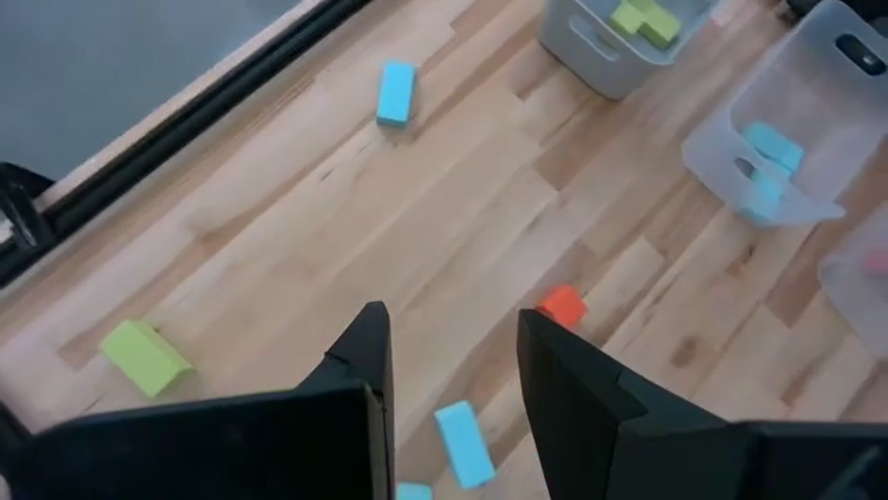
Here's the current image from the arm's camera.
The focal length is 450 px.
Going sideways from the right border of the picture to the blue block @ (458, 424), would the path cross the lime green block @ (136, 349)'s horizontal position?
No
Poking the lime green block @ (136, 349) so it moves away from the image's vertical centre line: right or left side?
Right
